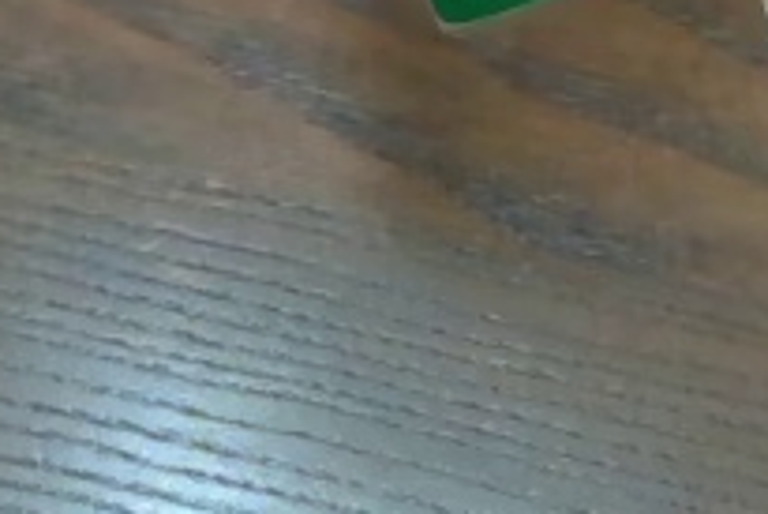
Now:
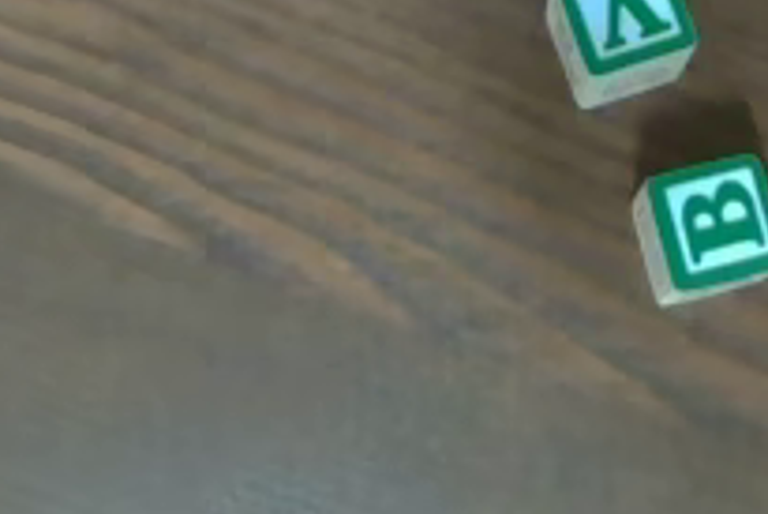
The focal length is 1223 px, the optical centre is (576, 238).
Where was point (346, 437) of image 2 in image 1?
out of view
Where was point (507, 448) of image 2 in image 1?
[185, 315]
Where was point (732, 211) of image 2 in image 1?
out of view
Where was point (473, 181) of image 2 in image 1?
out of view
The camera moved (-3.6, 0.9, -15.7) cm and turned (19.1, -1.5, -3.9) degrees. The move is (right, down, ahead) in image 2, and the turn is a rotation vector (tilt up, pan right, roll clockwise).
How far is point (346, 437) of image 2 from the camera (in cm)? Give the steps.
Same point in image 1: out of view, so can't triangulate
Depth: about 31.7 cm
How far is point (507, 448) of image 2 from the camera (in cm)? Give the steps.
Same point in image 1: (185, 315)
Lens distortion: small
With the camera's turn undone = (185, 315) rotated by (-19.1, 1.5, 3.9) degrees = (172, 718)
Disparity in x = 172 - 507 = -335 px
Pixels from centre = 172 - 576 = -404 px
Depth = (focal length * move right - pixels from centre * move ahead) / disparity = (1223 * (-3.6) - (-404) * (-15.7)) / (-335) = (-4402.8 - 6342.8) / (-335) = -10745.6 / (-335) = 32.1 cm
